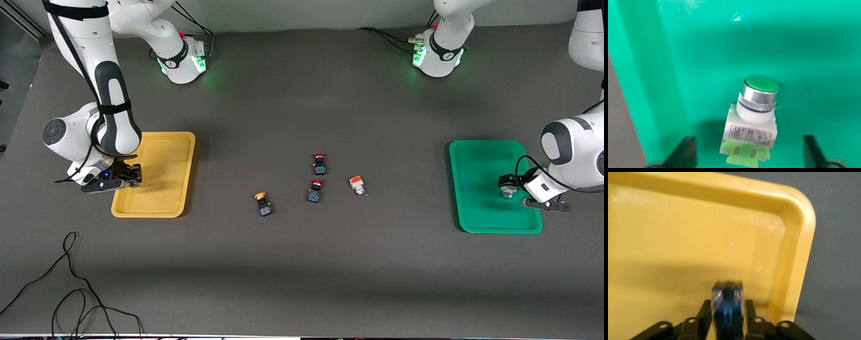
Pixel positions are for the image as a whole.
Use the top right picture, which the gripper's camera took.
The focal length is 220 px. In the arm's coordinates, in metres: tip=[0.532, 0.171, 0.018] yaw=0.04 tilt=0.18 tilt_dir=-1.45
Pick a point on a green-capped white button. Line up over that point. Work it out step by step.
Green-capped white button: at (752, 116)
Going straight down, the gripper lands at: (750, 152)
Error right in the image: about 0.003 m
Error up in the image: about 0.033 m
Image right, in the arm's axes = (cos(yaw), sin(yaw)) = (cos(0.04), sin(0.04)) = (0.999, 0.040)
Image up, in the arm's axes = (-sin(yaw), cos(yaw)) = (-0.040, 0.999)
Move = error right * image right + error up * image up = 0.003 * (0.999, 0.040) + 0.033 * (-0.040, 0.999) = (0.002, 0.033) m
New position = tip + move = (0.532, 0.171) + (0.002, 0.033) = (0.534, 0.204) m
Distance to move = sqrt(0.002^2 + 0.033^2) = 0.033 m
Lined up before moving (within 0.02 m)? 0.033 >= 0.02, so no
